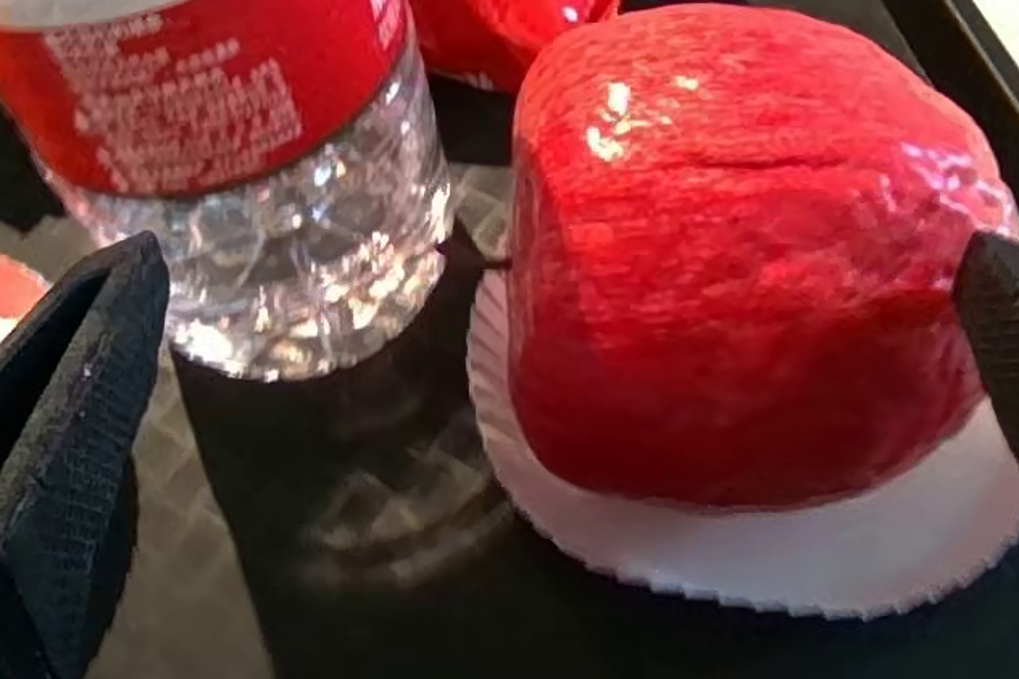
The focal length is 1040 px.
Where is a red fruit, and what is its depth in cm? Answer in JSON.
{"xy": [758, 183], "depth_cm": 13.4}
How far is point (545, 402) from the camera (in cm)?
15.2
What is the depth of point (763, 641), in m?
0.172
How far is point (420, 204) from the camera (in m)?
0.193
